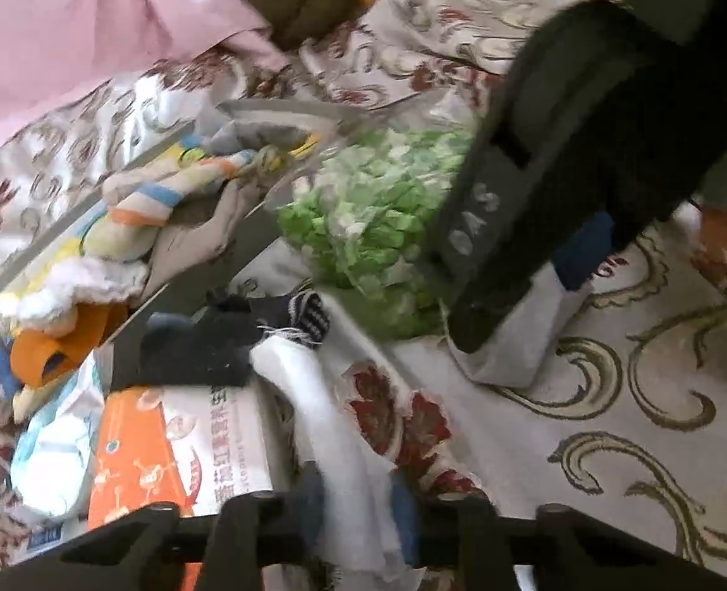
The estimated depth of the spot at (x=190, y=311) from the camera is 30.0 cm.
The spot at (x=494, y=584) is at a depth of 6.2 cm.
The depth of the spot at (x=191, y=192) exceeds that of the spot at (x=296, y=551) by 20.8 cm.
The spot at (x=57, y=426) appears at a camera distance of 17.5 cm.
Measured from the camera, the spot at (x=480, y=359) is 19.5 cm away.
